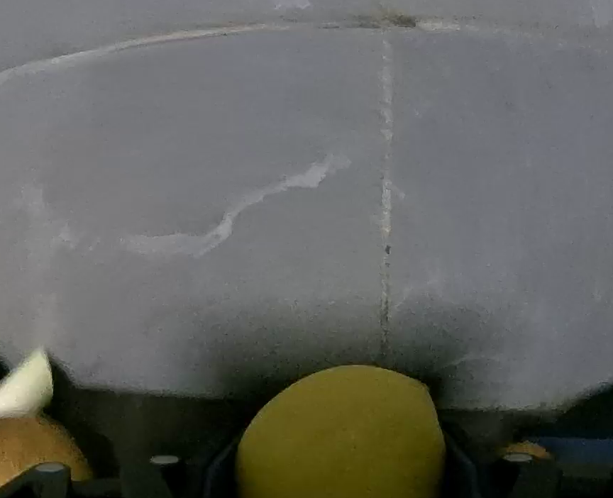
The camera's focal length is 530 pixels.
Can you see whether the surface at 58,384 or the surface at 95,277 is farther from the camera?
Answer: the surface at 58,384
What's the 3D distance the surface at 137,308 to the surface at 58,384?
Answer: Best guess: 5.9 centimeters.
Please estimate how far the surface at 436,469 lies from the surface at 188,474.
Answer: Roughly 5.7 centimeters.
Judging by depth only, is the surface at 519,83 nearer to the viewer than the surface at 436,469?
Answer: Yes.
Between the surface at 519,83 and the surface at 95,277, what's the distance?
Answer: About 13.0 centimeters.
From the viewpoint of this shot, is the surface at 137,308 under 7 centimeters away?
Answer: No.
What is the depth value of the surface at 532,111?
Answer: Around 9.6 centimeters.
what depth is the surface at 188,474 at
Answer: 10.2 centimeters.
